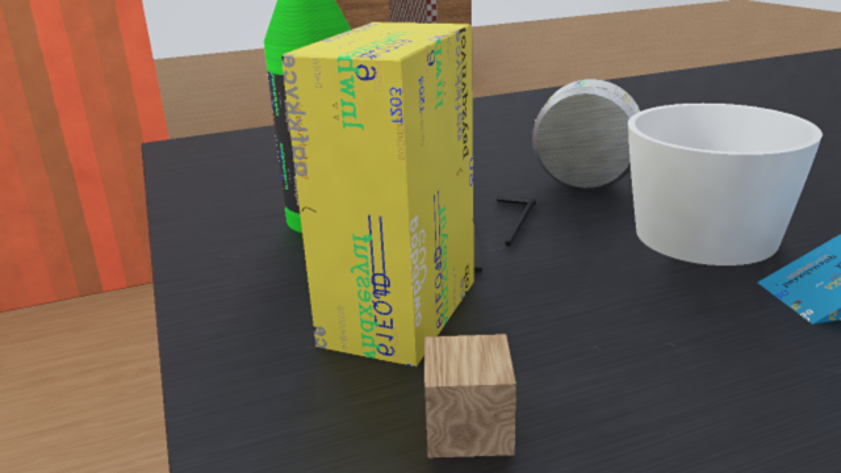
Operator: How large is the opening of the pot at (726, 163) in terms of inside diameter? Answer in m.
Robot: 0.108
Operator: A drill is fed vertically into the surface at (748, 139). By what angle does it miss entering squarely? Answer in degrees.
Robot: 82
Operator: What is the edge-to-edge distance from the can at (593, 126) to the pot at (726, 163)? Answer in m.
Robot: 0.028
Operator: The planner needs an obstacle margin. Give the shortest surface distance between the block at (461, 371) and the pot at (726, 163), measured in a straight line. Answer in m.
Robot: 0.182
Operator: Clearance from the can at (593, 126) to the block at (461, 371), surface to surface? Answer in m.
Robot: 0.280
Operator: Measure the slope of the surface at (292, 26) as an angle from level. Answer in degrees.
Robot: 64
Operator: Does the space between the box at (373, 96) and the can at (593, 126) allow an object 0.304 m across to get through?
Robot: no
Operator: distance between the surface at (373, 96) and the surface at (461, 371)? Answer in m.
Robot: 0.125
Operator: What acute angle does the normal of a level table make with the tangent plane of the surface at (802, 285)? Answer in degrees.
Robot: 63
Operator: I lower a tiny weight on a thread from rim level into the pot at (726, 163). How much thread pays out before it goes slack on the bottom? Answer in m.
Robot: 0.074
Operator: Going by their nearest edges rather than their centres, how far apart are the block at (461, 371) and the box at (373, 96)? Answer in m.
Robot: 0.030
